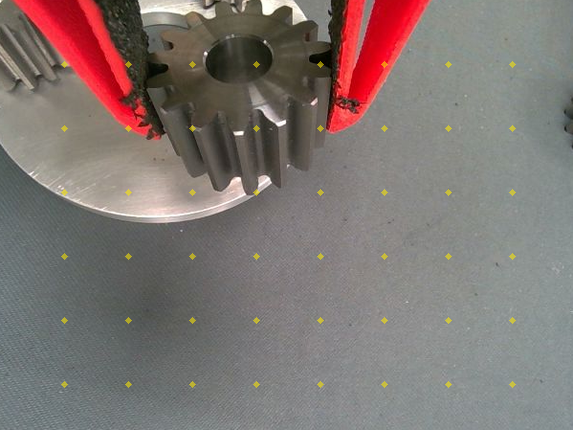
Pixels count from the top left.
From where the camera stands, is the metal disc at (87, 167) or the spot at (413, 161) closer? the metal disc at (87, 167)
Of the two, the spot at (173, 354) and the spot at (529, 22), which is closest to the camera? the spot at (173, 354)
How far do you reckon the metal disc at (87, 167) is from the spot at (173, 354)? approximately 3.1 in
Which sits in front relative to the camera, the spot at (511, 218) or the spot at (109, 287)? the spot at (109, 287)
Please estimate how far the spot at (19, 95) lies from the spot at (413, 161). approximately 6.7 in
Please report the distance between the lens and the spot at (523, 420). approximately 5.9 in
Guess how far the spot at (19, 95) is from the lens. approximately 5.5 in
